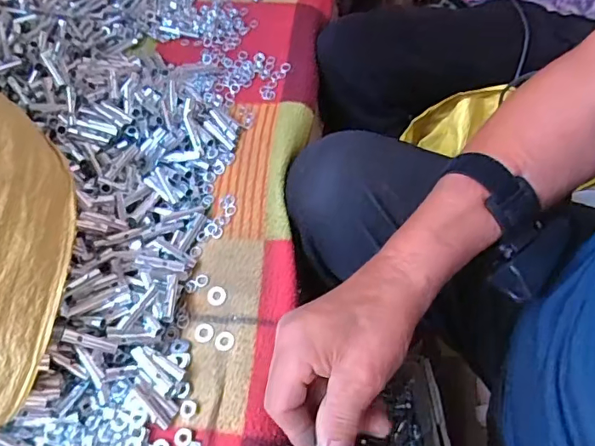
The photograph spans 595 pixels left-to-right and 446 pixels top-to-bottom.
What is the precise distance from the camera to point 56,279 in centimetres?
38.9

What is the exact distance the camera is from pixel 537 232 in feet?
1.236

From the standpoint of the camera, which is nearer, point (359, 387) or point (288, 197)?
point (359, 387)

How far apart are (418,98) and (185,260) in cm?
35.8

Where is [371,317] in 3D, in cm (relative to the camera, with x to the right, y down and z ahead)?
(4.7, 6.0, 31.8)

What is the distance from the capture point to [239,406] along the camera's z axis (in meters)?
0.405

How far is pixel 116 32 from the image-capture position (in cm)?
62.4

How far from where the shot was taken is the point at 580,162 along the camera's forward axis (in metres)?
0.358

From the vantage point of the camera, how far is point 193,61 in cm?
60.7

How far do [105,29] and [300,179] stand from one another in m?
0.350

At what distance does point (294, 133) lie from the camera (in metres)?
0.536

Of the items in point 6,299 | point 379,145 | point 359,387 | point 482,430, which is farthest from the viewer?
point 482,430

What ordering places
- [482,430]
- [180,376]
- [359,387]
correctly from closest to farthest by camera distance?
[359,387] < [180,376] < [482,430]

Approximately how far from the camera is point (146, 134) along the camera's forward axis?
52.2cm

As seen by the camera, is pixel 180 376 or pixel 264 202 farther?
pixel 264 202

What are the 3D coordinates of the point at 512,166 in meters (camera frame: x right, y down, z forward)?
(0.150, -0.039, 0.350)

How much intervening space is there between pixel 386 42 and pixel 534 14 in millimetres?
231

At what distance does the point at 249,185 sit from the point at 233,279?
0.339ft

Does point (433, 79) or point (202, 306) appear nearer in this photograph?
point (202, 306)

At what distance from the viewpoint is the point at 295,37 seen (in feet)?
2.016

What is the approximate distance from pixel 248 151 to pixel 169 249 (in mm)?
140

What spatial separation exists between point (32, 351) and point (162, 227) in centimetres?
16.5

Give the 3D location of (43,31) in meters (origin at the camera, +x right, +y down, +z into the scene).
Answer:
(-0.287, -0.217, 0.567)
